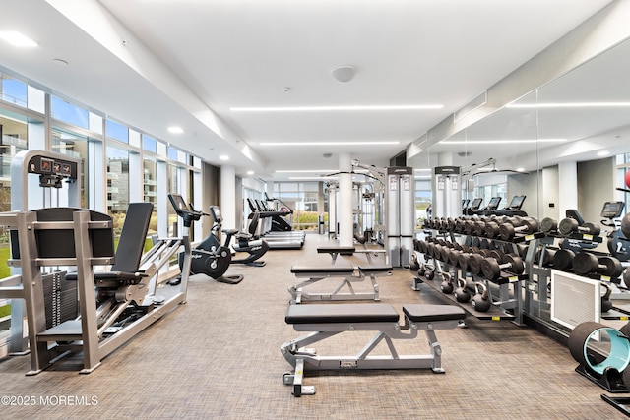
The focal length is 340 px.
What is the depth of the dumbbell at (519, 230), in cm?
312.5
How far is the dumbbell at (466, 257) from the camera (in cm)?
350.8
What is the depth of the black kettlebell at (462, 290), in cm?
329.3
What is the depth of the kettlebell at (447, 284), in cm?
368.6
